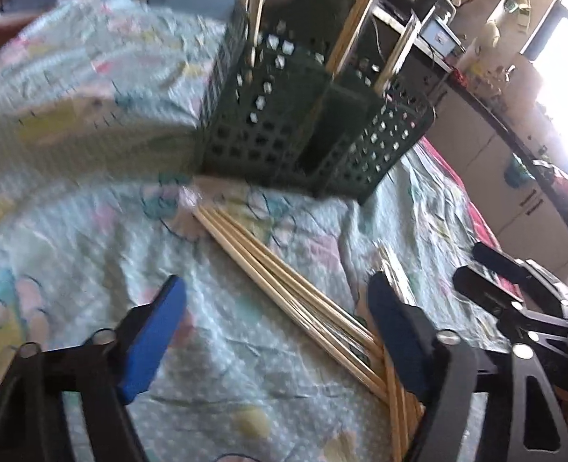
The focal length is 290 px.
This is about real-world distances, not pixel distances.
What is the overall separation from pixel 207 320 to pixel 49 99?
221 millimetres

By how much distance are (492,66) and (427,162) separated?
1.760 meters

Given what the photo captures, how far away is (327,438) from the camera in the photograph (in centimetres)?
13.2

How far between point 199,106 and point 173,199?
12.1cm

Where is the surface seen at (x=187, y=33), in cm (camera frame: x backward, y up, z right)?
(-36.3, 31.4, -15.3)

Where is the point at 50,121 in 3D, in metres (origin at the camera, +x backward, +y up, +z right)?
(-0.154, 0.080, -0.178)

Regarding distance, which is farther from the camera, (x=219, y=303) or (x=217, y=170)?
(x=217, y=170)

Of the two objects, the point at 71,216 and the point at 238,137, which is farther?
the point at 238,137

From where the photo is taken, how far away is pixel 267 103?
17.0 cm

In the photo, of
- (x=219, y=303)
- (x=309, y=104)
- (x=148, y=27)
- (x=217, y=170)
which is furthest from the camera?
(x=148, y=27)

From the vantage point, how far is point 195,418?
0.112 metres

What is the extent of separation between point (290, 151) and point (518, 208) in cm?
157.2

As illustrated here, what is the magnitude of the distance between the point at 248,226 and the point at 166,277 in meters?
0.070

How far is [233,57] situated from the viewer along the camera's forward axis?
145 mm

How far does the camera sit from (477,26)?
1177 millimetres

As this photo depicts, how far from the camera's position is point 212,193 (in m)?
0.196

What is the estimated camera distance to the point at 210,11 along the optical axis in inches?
21.24

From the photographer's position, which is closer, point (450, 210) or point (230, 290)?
point (230, 290)

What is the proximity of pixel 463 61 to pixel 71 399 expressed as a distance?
88.13 inches

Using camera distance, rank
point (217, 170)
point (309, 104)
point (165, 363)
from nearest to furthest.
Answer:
1. point (165, 363)
2. point (309, 104)
3. point (217, 170)

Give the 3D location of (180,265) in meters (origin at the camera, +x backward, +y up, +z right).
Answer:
(-0.156, -0.020, -0.059)

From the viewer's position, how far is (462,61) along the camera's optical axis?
142.6cm

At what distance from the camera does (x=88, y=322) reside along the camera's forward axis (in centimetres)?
11.1
